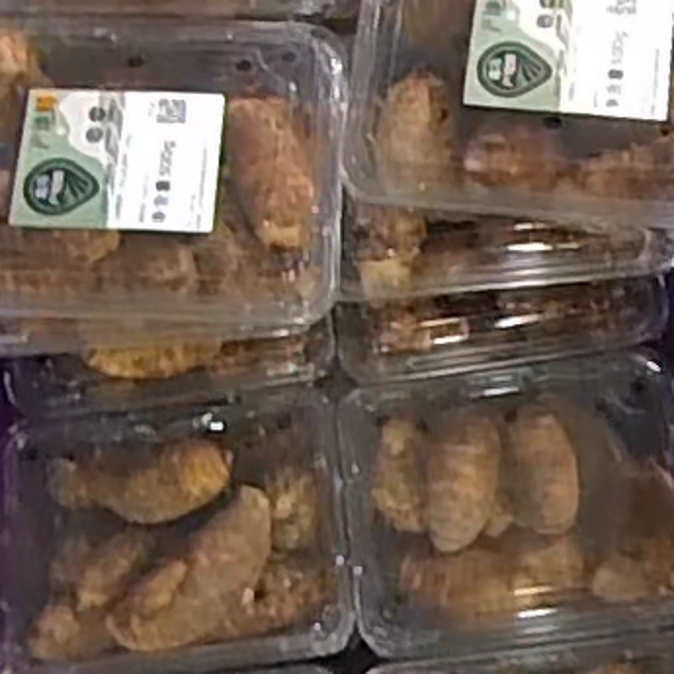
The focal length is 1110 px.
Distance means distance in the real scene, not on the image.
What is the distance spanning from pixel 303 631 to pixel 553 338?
192 mm

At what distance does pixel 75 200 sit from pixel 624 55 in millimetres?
225

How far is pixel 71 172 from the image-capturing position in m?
0.439

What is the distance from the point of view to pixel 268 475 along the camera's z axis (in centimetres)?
56.2

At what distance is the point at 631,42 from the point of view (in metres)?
0.433

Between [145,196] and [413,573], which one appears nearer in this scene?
[145,196]

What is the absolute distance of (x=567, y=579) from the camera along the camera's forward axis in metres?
0.552

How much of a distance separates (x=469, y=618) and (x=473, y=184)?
0.696 feet

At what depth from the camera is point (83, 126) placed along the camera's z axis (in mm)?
443

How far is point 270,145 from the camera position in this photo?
0.453 meters

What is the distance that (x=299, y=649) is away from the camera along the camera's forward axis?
54.0 centimetres

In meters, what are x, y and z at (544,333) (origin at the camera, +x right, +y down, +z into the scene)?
(0.107, -0.002, 0.568)

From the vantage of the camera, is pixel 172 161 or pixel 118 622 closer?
pixel 172 161

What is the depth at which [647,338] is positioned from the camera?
0.561 metres

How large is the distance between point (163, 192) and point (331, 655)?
0.243 meters

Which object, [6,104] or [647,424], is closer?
[6,104]

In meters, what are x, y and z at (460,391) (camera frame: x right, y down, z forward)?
(0.063, 0.028, 0.569)

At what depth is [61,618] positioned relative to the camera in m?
0.563

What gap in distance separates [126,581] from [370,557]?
0.120 m

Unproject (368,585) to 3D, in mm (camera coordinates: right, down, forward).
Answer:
(15, 121, 545)

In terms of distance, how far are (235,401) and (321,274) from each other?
14.8 centimetres
